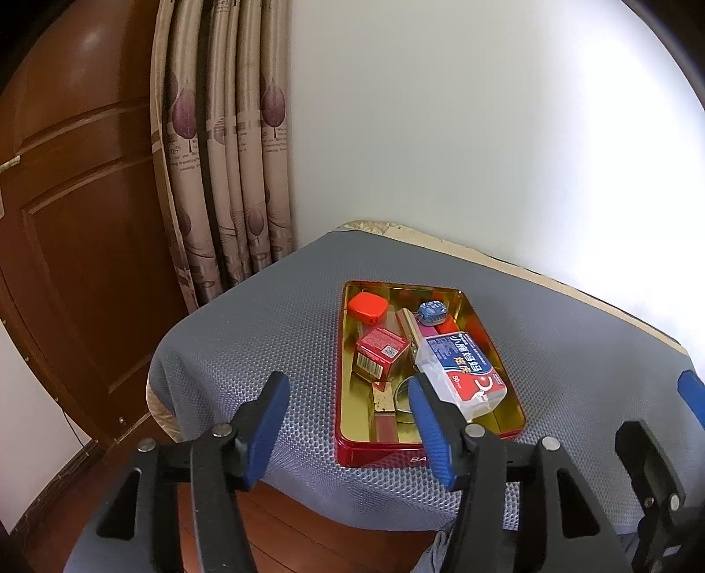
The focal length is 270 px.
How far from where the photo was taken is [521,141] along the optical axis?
1.550 feet

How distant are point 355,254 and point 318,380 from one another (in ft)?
1.119

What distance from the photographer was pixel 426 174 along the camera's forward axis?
2.063 feet

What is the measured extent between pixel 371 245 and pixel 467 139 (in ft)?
1.223

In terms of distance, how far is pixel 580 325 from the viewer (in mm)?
397

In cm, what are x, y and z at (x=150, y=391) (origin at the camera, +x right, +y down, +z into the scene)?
(-39.0, 17.4, 40.8)

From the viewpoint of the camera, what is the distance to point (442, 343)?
0.260 metres

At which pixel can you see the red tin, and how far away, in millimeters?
[389, 456], 196 millimeters

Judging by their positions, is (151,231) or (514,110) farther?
(151,231)

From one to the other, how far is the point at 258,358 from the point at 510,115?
74.0 centimetres

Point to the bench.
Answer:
(247, 348)

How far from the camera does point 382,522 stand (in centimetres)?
26.5

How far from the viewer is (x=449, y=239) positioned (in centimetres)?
68.5

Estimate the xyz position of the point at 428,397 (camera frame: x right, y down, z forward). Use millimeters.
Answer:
(31, 36, 96)

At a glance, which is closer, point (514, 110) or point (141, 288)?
point (514, 110)

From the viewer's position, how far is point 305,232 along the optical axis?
0.902 metres

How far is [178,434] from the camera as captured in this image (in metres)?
0.446

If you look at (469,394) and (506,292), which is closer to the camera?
(469,394)

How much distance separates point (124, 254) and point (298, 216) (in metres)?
0.582
